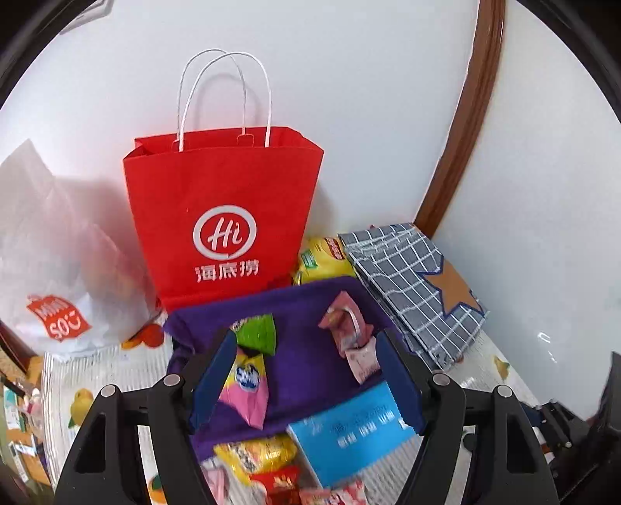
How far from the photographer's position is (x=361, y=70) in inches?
11.45

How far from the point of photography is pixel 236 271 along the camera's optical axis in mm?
342

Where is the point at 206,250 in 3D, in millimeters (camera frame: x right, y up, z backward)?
(-132, 25, -296)

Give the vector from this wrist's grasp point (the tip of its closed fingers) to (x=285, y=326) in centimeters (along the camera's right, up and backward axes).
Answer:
(-3.3, -5.6, -24.8)

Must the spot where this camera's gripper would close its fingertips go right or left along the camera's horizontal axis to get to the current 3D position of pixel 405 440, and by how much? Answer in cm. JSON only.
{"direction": "right", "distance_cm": 11.7}

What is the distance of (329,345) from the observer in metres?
0.363

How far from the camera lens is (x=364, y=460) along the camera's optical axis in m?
0.192

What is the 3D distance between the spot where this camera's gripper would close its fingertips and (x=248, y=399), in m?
0.159

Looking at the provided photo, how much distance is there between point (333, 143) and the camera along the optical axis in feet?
1.260

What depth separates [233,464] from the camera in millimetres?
189

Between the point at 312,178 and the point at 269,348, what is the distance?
0.768 feet

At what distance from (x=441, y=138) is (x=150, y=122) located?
635 mm

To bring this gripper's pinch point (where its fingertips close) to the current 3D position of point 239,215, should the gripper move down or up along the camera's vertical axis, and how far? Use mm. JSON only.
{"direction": "up", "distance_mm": 102}

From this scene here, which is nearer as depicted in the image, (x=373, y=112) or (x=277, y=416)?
(x=277, y=416)

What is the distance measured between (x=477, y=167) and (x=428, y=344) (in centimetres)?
48.4

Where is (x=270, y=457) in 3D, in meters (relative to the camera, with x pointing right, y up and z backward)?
(-0.037, -0.194, -0.190)

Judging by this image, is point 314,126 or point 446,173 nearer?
point 314,126

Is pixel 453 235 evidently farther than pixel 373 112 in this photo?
Yes

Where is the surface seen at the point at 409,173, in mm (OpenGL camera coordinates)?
(258, 241, -522)

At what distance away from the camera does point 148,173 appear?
189 mm

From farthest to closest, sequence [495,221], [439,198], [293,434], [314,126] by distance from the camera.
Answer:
1. [439,198]
2. [495,221]
3. [314,126]
4. [293,434]

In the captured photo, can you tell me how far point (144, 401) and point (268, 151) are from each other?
24.5cm

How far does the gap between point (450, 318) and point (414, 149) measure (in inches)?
15.42

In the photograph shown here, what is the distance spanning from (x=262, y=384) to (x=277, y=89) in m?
0.403

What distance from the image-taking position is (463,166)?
499 millimetres

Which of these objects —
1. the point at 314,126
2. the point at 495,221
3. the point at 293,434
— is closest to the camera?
the point at 293,434

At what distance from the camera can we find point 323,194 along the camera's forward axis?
0.457 meters
